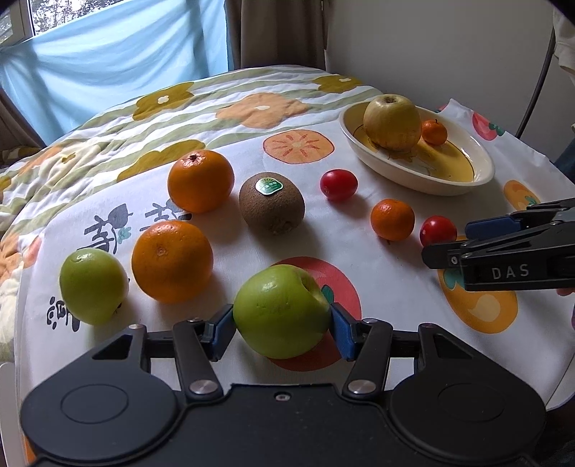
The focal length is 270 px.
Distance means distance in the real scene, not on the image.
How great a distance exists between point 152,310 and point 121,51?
1.504m

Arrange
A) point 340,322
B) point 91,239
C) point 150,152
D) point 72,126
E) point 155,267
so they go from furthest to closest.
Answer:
point 72,126
point 150,152
point 91,239
point 155,267
point 340,322

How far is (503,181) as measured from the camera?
0.270m

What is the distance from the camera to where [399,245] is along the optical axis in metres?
0.209

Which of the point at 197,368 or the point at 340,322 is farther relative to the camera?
the point at 340,322

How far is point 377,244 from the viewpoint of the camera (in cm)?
21.0

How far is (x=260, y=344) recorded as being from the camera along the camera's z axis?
127 mm

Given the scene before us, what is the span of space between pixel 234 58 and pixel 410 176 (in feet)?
4.701

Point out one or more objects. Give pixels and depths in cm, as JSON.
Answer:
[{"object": "mandarin", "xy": [392, 219], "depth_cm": 19.4}, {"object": "kiwi", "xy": [272, 203], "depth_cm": 19.4}, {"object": "green apple", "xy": [280, 309], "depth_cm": 12.1}]

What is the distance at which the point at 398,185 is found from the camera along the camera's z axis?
256mm

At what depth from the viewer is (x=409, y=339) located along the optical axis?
0.093 meters

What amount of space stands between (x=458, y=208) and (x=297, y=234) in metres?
0.175

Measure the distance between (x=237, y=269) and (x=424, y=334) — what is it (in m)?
0.144

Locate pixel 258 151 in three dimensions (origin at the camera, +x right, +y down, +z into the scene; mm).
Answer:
(-29, -115, 300)

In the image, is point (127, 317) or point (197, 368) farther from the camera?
point (127, 317)

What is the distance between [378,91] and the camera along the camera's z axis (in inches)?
31.54

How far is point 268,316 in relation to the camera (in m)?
0.122

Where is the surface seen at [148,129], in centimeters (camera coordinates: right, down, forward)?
(-45.8, -40.9, 76.5)
